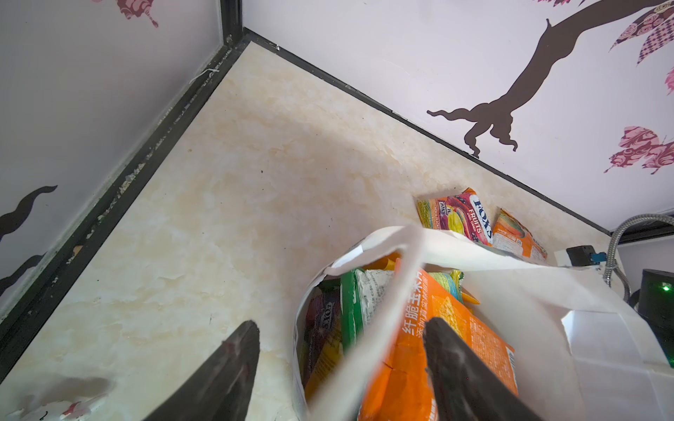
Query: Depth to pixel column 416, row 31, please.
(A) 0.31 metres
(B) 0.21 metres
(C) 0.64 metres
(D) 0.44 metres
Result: (D)
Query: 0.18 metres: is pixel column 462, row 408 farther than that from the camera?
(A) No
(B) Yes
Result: (A)
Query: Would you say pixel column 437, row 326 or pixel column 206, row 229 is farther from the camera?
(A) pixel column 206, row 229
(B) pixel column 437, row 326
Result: (A)
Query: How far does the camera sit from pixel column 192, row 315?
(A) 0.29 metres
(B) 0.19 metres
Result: (A)
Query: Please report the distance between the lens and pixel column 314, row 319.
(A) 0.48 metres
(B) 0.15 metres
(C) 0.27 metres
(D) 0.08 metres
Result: (C)
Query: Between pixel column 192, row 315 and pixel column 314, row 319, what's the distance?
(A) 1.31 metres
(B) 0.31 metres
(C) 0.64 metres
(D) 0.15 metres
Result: (D)
